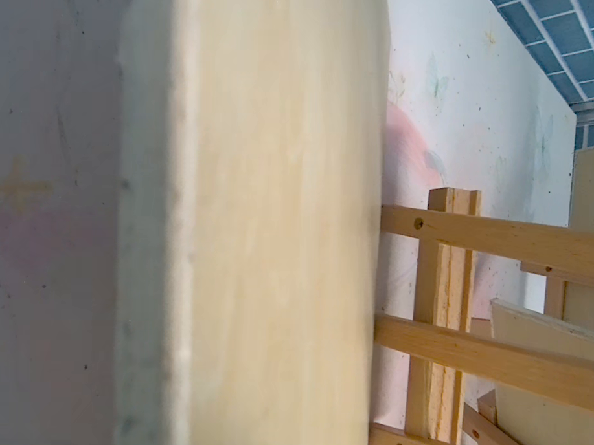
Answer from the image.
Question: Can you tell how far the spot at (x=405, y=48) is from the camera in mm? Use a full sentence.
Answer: The range from the camera to the spot at (x=405, y=48) is 360 mm.

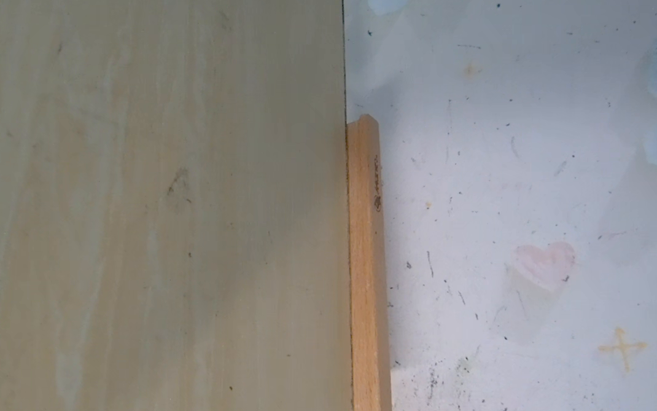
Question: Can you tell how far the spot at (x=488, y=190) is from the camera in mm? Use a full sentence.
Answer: The range from the camera to the spot at (x=488, y=190) is 350 mm.

